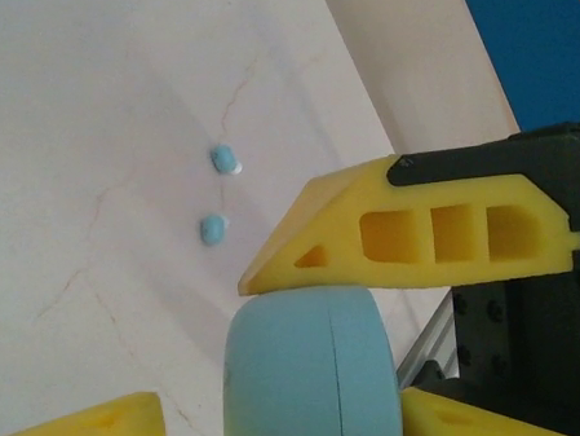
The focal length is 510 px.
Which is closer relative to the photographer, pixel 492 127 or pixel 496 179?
pixel 496 179

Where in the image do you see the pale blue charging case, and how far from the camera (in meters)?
(301, 417), 0.073 meters

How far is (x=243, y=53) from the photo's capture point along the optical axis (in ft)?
1.537

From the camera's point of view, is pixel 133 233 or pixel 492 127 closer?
pixel 133 233

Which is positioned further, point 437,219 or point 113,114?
point 113,114

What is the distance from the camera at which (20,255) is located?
0.266 m

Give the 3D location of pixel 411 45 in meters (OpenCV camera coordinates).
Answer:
(0.157, -0.222, 0.667)

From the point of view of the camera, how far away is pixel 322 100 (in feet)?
1.801

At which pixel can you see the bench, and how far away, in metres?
(23, 113), 0.292 metres

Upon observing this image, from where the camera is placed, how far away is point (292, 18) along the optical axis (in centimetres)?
55.3

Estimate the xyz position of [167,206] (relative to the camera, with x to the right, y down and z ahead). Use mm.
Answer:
(-86, -8, 351)

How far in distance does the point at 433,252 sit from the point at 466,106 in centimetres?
61.1

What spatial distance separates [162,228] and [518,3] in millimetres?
495

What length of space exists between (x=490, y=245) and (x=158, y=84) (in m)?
0.322

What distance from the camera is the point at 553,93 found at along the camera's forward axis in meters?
0.603

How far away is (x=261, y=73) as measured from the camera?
480mm

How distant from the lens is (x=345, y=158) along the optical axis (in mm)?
548

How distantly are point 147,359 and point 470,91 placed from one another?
1.724ft

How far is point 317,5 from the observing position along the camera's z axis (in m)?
0.605
